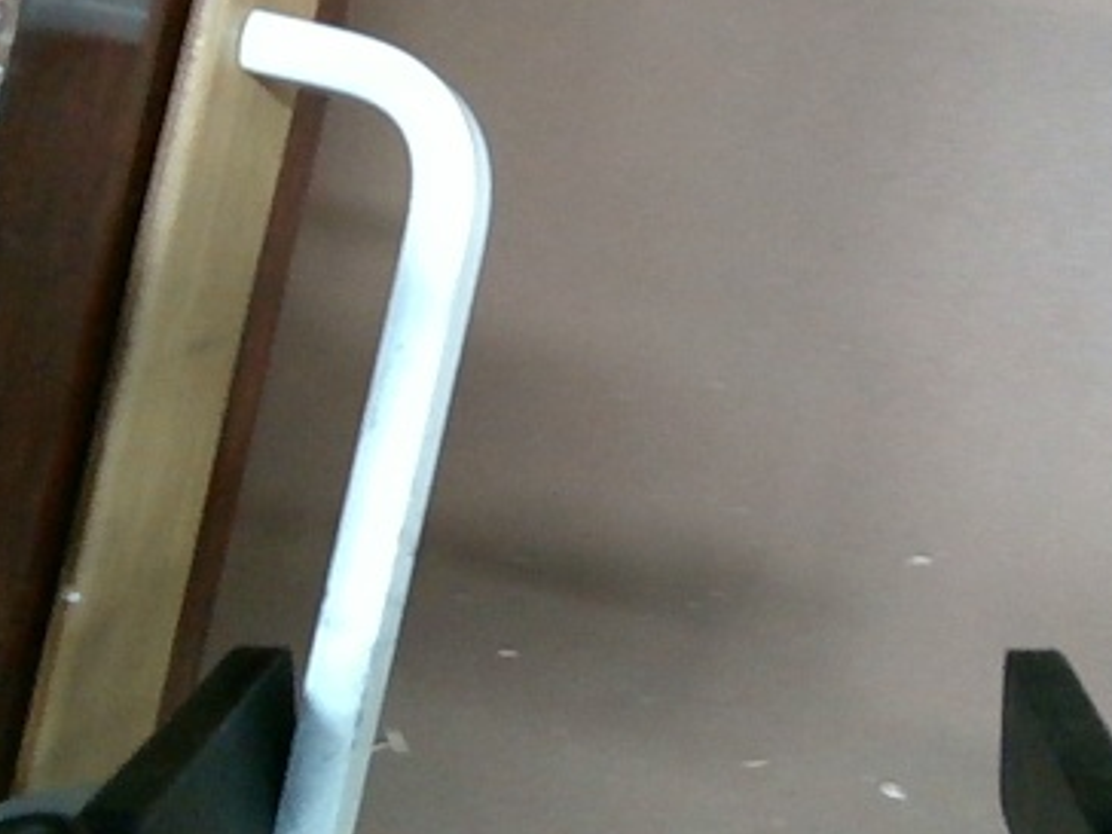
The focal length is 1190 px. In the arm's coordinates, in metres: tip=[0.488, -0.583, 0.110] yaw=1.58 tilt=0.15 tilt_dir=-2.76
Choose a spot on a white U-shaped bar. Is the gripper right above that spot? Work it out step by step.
White U-shaped bar: pixel (285, 50)
Spot straight below the gripper: (713, 550)
Error right in the picture ≈ -0.039 m
Error up in the picture ≈ 0.087 m
Picture right, in the arm's axes = (cos(yaw), sin(yaw)) = (cos(1.58), sin(1.58)) = (-0.009, 1.000)
Picture up, in the arm's axes = (-sin(yaw), cos(yaw)) = (-1.000, -0.009)
Move = error right × picture right + error up × picture up = -0.039 × (-0.009, 1.000) + 0.087 × (-1.000, -0.009) = (-0.087, -0.040) m
Target = tip + move = (0.488, -0.583) + (-0.087, -0.040) = (0.401, -0.623) m
Length of the move = √((-0.087)² + (-0.040)²) = 0.096 m
Lined up (within 0.02 m)? 0.096 ≥ 0.02, so no
